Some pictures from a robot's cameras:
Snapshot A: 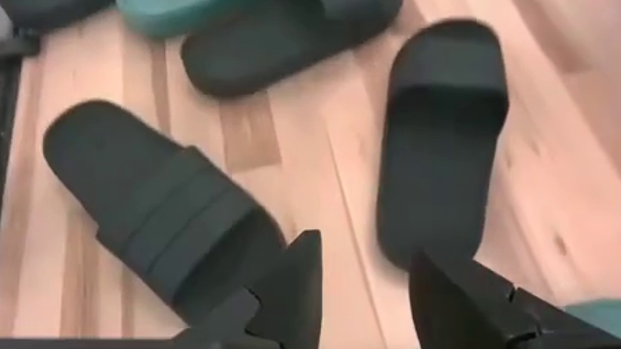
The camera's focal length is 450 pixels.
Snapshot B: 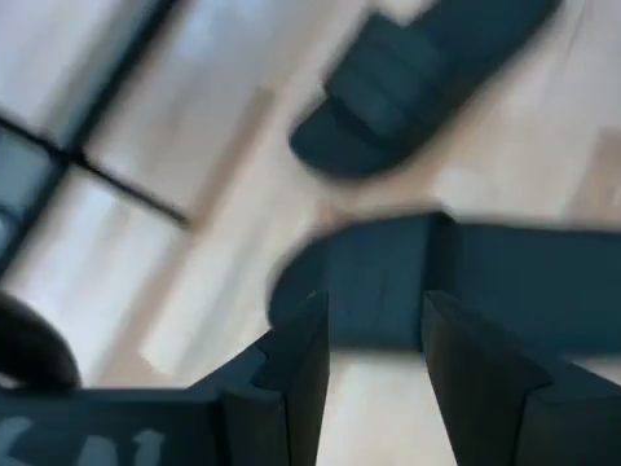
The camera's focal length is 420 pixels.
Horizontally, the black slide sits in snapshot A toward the right.
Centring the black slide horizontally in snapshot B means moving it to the left.
